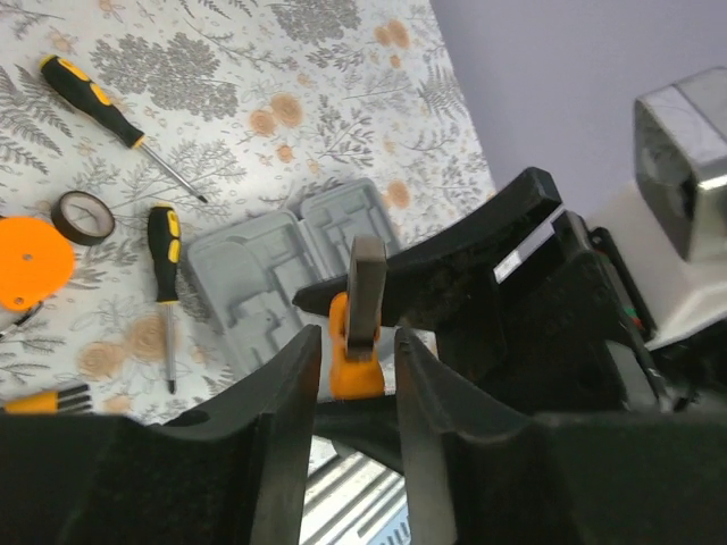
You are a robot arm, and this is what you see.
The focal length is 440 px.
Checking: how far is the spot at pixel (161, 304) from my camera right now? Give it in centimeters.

approx. 37.1 centimeters

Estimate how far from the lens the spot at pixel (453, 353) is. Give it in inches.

approx. 8.4 inches

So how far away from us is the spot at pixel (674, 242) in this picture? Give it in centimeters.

approx. 13.7 centimeters

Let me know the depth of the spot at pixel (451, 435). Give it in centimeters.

approx. 6.4 centimeters

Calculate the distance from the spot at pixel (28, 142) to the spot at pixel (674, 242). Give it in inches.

approx. 16.2 inches

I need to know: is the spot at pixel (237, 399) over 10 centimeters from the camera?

nope

